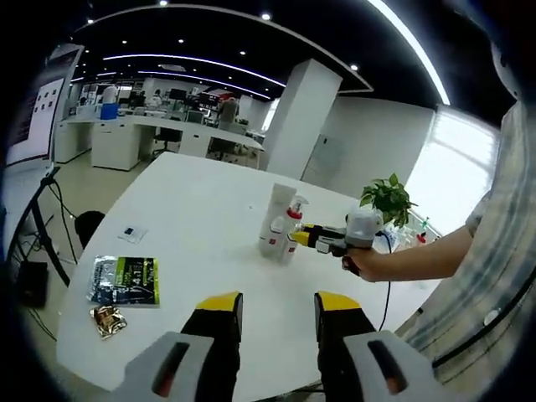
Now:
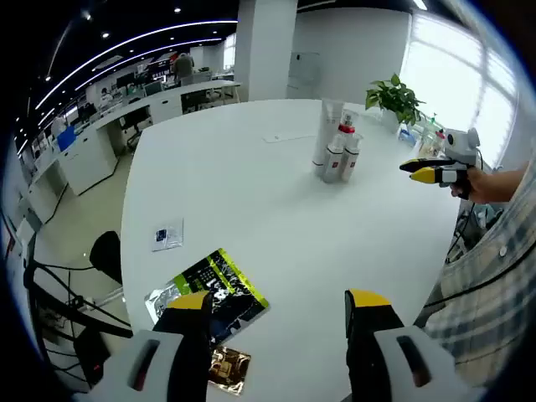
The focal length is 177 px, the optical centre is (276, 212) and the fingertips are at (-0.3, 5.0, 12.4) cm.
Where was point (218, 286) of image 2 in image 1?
[139, 276]
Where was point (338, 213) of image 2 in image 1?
[255, 280]
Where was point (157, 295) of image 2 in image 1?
[105, 258]
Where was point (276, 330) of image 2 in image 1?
[153, 322]
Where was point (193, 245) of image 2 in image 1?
[142, 249]
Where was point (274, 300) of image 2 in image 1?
[165, 305]
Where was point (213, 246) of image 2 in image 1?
[152, 255]
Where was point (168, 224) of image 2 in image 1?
[137, 228]
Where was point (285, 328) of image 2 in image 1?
[159, 324]
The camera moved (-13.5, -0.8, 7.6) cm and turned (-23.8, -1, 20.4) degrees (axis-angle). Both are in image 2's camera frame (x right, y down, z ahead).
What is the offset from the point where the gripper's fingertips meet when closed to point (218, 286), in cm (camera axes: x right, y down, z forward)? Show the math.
In image 1: (139, 276)
Lens distortion: too large to triangulate
Estimated depth ≈ 22.0 cm
Right of the camera ≈ -7.9 cm
Down from the camera ≈ 10.3 cm
Offset = (right, down, depth) - fingertips = (-7.9, 10.3, 22.0) - (-0.3, 5.0, 12.4) = (-7.6, 5.3, 9.6) cm
Between the fingers? no
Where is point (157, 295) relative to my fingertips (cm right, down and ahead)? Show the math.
In image 1: (105, 258)
Lens distortion: too large to triangulate
Estimated depth ≈ 19.7 cm
Right of the camera ≈ -17.5 cm
Down from the camera ≈ 12.3 cm
Offset = (right, down, depth) - fingertips = (-17.5, 12.3, 19.7) - (-0.3, 5.0, 12.4) = (-17.2, 7.3, 7.3) cm
Between the fingers? no
